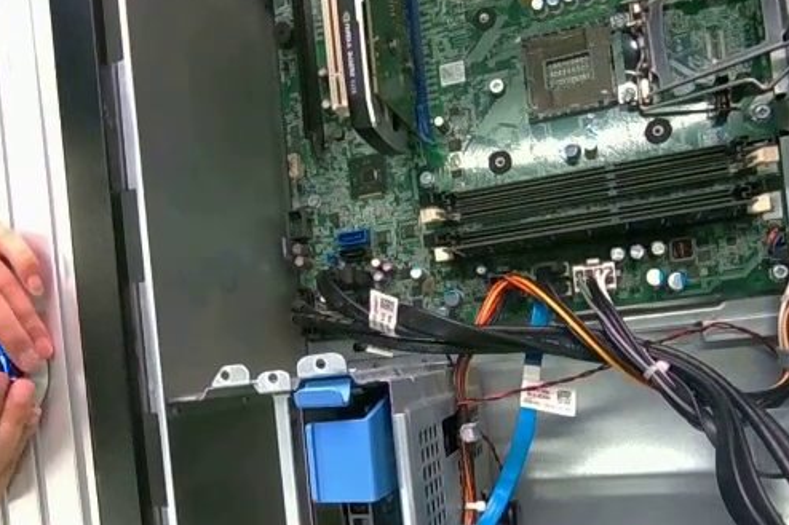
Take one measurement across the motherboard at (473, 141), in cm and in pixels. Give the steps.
True size ≈ 24.8 cm
Edge pixels: (286, 141), (778, 141)
Size in the image = 778 - 286 = 492 px
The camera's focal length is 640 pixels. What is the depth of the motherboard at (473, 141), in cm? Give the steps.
Depth = focal length * true size / size in the image = 640 * 24.8 / 492 = 32.3 cm
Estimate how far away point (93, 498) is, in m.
0.441
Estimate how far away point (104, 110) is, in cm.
21.3
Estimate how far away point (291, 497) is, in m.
0.212
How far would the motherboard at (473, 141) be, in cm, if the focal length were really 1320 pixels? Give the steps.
Depth = focal length * true size / size in the image = 1320 * 24.8 / 492 = 66.5 cm
